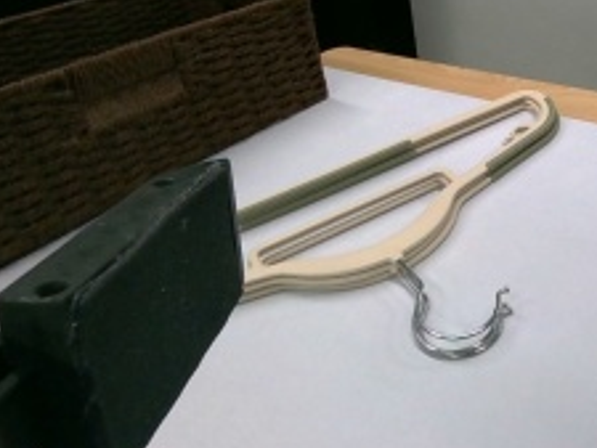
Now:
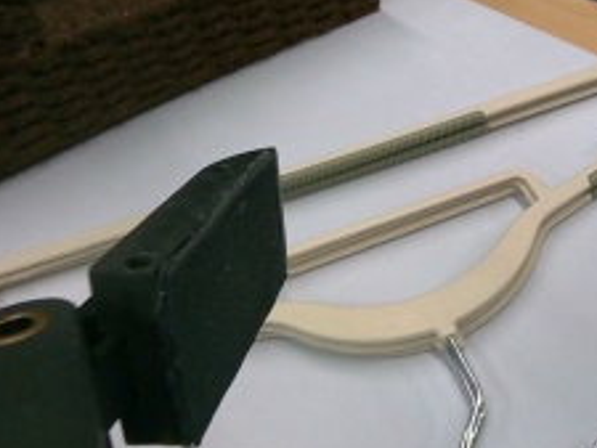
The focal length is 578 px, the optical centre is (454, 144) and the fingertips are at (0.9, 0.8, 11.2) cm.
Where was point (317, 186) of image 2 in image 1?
[295, 203]
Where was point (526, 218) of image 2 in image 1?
[444, 193]
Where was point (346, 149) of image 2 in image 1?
[312, 176]
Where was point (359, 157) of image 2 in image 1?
[323, 180]
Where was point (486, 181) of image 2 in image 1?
[416, 177]
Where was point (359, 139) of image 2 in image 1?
[321, 170]
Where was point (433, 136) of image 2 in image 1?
[376, 160]
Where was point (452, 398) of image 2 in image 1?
[406, 300]
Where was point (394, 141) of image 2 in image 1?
[347, 167]
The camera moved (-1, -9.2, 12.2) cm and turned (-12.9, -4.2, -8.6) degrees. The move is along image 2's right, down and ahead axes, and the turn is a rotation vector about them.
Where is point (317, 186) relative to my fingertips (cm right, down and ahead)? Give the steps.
Same point in image 1: (295, 203)
Lens distortion: small
Corrected for the turn = (295, 203) rotated by (12.9, 4.2, 8.6) degrees = (342, 52)
Parallax in y = 52 - 186 = -134 px
Pixels from centre = 52 - 144 = -92 px
Depth = (focal length * move down - pixels from centre * move ahead) / parallax = (578 * (-9.2) - (-92) * 12.2) / (-134) = (-5317.6 - (-1122.4)) / (-134) = -4195.2 / (-134) = 31.3 cm
Right of the camera = (x - centre x) * depth / focal length = (317 - 454) * 31.3 / 578 = -7.4 cm
Down from the camera = (y - centre y) * depth / focal length = (186 - 144) * 31.3 / 578 = 2.3 cm
From the fingertips = (right, down, depth) - fingertips = (-7.4, 2.3, 31.3) - (0.9, 0.8, 11.2) = (-8.3, 1.5, 20.1) cm
Would closing now pinch that exact spot? no
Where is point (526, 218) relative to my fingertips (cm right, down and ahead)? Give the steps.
Same point in image 1: (444, 193)
Lens distortion: small
Corrected for the turn = (444, 193) rotated by (12.9, 4.2, 8.6) degrees = (489, 64)
Parallax in y = 64 - 218 = -154 px
Pixels from centre = 64 - 144 = -80 px
Depth = (focal length * move down - pixels from centre * move ahead) / parallax = (578 * (-9.2) - (-80) * 12.2) / (-154) = (-5317.6 - (-976)) / (-154) = -4341.6 / (-154) = 28.2 cm
Right of the camera = (x - centre x) * depth / focal length = (526 - 454) * 28.2 / 578 = 3.5 cm
Down from the camera = (y - centre y) * depth / focal length = (218 - 144) * 28.2 / 578 = 3.6 cm
From the fingertips = (right, down, depth) - fingertips = (3.5, 3.6, 28.2) - (0.9, 0.8, 11.2) = (2.6, 2.8, 17.0) cm
Would closing now pinch that exact spot? no
